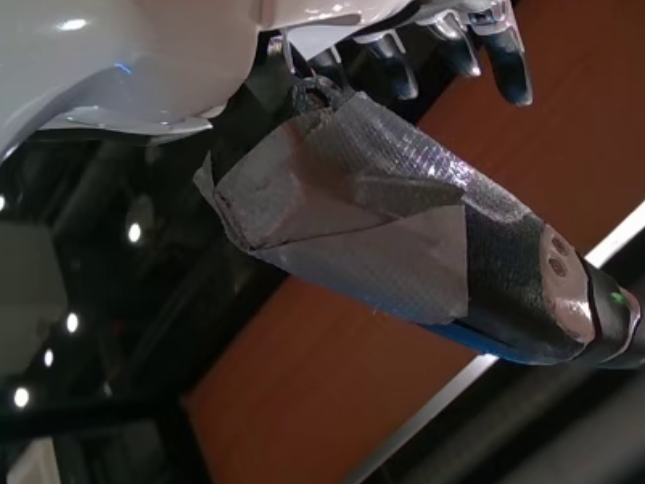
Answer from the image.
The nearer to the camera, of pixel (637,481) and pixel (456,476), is pixel (637,481).
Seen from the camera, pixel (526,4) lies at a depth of 65.7 centimeters.
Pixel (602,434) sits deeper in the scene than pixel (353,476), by 201.6 centimeters.
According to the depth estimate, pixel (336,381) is 79.6 centimeters from the camera.
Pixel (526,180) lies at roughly 63.0 centimeters from the camera.
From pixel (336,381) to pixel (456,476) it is 279.4 centimeters.
